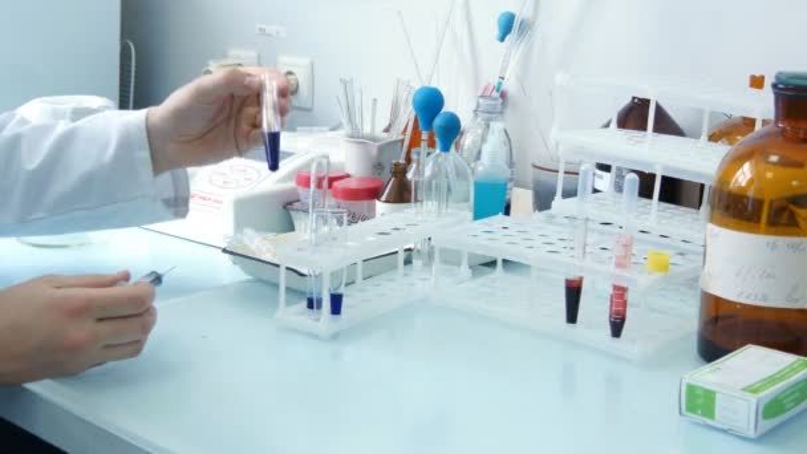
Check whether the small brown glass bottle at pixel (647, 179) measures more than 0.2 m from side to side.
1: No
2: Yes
1
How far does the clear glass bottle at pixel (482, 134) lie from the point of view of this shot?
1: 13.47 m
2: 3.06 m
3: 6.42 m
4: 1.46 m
4
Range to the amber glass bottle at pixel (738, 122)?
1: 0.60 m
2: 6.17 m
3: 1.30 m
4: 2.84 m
3
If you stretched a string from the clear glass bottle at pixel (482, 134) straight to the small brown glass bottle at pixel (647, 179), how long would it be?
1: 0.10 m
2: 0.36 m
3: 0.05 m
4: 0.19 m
4
